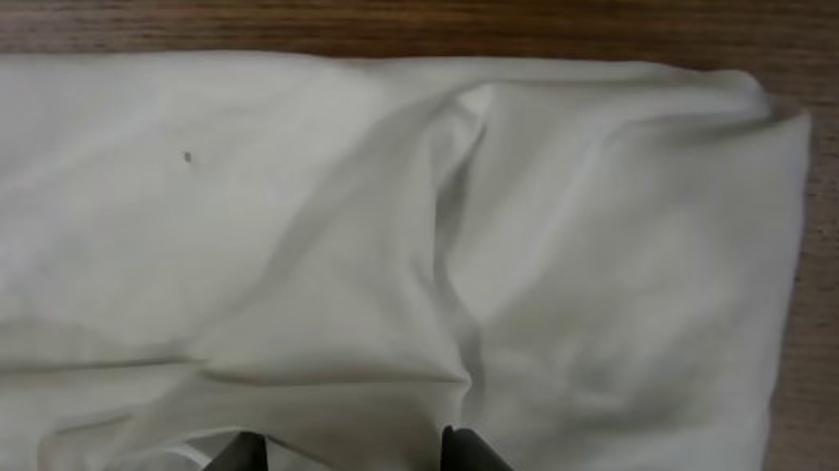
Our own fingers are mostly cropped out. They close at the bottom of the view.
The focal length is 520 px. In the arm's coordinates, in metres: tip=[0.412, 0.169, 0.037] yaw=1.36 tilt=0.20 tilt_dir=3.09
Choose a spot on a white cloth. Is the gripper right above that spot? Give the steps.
White cloth: at (338, 212)
Spot straight below the gripper: (370, 373)
Offset right in the picture ≈ -0.008 m
Offset up in the picture ≈ 0.037 m
Picture right, in the arm's axes = (cos(yaw), sin(yaw)) = (cos(1.36), sin(1.36)) = (0.209, 0.978)
Picture up, in the arm's axes = (-sin(yaw), cos(yaw)) = (-0.978, 0.209)
Move = offset right × picture right + offset up × picture up = -0.008 × (0.209, 0.978) + 0.037 × (-0.978, 0.209) = (-0.038, 0.000) m
Goal = tip + move = (0.412, 0.169) + (-0.038, 0.000) = (0.374, 0.169) m
Distance to move = √((-0.038)² + 0.000²) = 0.038 m
Lined up (within 0.02 m)? 0.038 ≥ 0.02, so no
